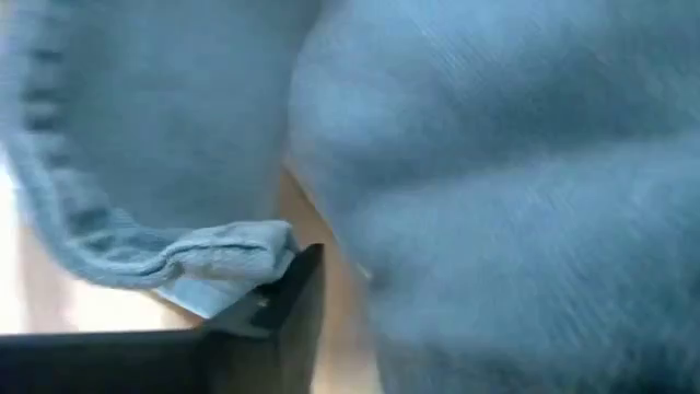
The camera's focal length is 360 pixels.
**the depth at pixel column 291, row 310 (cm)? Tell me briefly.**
The estimated depth of pixel column 291, row 310 from the camera is 6.7 centimeters.

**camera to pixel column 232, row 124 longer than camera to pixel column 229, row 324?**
Yes.

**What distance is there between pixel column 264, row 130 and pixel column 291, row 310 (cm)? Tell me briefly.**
Straight-line distance, pixel column 264, row 130 to pixel column 291, row 310: 9.6 centimeters.

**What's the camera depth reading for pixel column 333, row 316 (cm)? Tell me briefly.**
From the viewpoint of this photo, pixel column 333, row 316 is 13.0 centimeters away.

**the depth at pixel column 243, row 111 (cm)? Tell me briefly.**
Pixel column 243, row 111 is at a depth of 14.3 centimeters.

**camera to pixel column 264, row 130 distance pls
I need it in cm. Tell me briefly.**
From the lens, pixel column 264, row 130 is about 14.6 centimeters away.

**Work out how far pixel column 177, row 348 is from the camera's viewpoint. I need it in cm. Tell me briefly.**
Seen from the camera, pixel column 177, row 348 lies at a depth of 3.6 centimeters.

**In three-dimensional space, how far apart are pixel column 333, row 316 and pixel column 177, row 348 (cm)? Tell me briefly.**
Taking depth into account, pixel column 333, row 316 and pixel column 177, row 348 are 9.9 centimeters apart.

